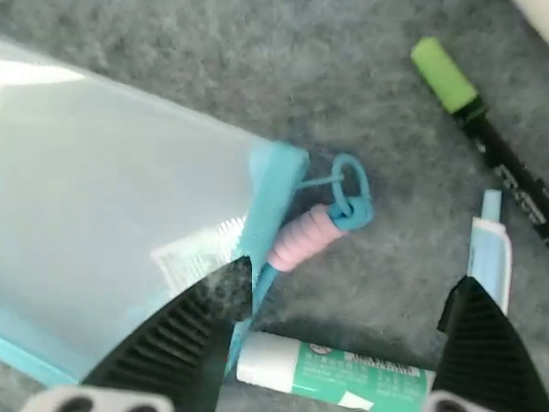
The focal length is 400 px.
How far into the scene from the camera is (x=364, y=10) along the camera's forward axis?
14.4 cm

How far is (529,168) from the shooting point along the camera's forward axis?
140mm

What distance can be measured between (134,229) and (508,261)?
0.487 feet

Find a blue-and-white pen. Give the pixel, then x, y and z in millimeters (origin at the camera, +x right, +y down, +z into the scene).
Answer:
(490, 251), at (76, 16, 140)

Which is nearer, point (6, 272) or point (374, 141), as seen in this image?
point (374, 141)

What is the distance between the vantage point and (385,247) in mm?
154

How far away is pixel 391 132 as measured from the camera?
14.8cm

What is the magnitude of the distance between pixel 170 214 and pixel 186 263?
0.89 inches

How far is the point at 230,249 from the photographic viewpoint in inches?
6.63

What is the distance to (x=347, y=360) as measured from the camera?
15.4 cm

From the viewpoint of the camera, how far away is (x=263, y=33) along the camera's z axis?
15.3 cm

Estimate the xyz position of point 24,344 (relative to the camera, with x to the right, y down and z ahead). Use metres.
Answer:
(-0.123, 0.068, 0.197)

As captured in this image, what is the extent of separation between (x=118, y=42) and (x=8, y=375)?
0.171m

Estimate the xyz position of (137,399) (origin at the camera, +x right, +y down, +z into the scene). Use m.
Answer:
(-0.025, 0.035, 0.073)

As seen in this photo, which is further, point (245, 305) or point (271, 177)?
point (271, 177)

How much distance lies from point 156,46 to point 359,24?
3.16 inches

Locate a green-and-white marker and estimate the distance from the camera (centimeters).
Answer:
[334,371], 15.1 centimeters

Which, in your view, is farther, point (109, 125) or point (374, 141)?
point (109, 125)

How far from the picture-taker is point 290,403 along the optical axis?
0.565 feet

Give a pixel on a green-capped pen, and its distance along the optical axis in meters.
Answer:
(450, 84), 0.134 meters
